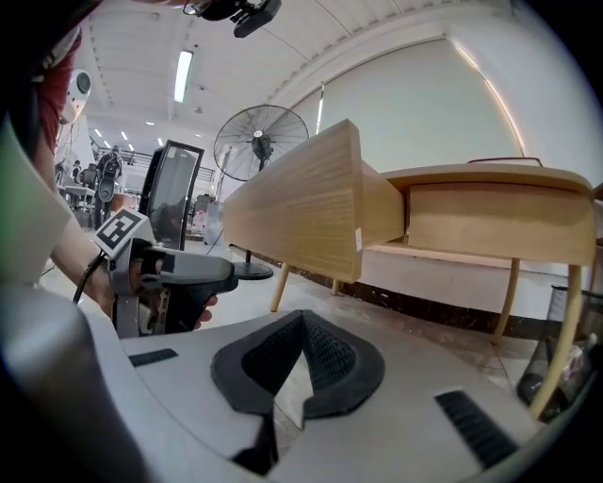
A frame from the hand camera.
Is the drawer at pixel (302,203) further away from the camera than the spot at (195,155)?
No.
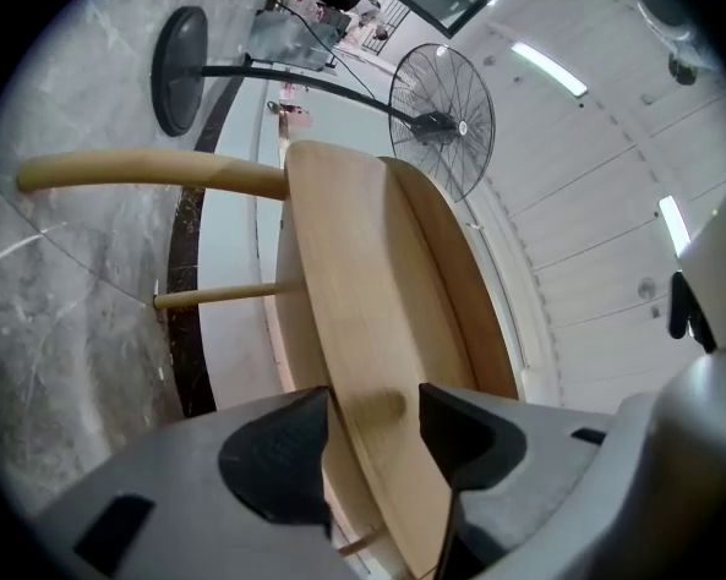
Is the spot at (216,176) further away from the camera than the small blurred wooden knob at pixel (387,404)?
Yes.
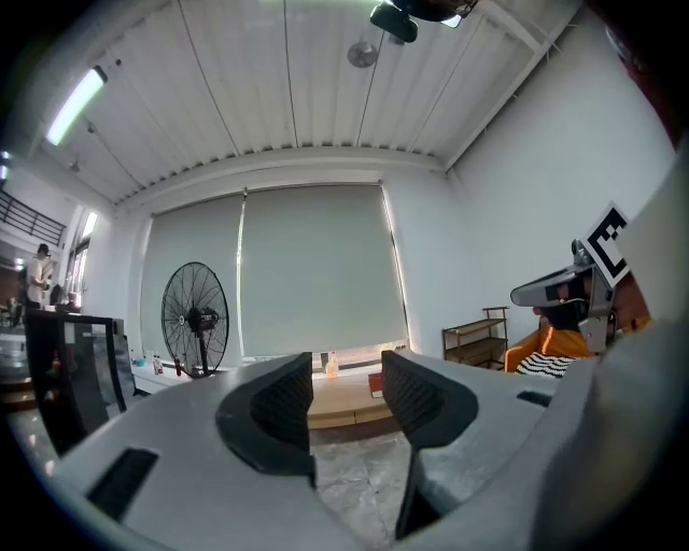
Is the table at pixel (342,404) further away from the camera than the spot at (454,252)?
No.
